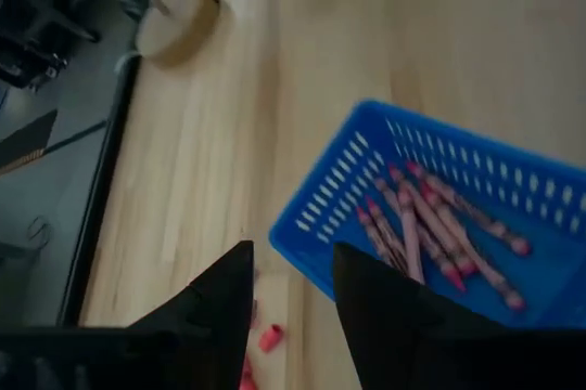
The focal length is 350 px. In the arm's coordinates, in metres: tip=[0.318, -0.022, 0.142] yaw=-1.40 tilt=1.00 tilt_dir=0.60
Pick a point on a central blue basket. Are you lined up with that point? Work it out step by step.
Central blue basket: at (549, 198)
Going straight down, the gripper lands at: (412, 327)
Offset right in the image ≈ 0.084 m
Offset up in the image ≈ 0.047 m
Image right, in the arm's axes = (cos(yaw), sin(yaw)) = (cos(-1.40), sin(-1.40)) = (0.170, -0.985)
Image up, in the arm's axes = (-sin(yaw), cos(yaw)) = (0.985, 0.170)
Move = offset right * image right + offset up * image up = 0.084 * (0.170, -0.985) + 0.047 * (0.985, 0.170) = (0.061, -0.075) m
New position = tip + move = (0.318, -0.022) + (0.061, -0.075) = (0.379, -0.097) m
Distance to move = sqrt(0.061^2 + (-0.075)^2) = 0.097 m
Lined up (within 0.02 m)? 0.097 >= 0.02, so no
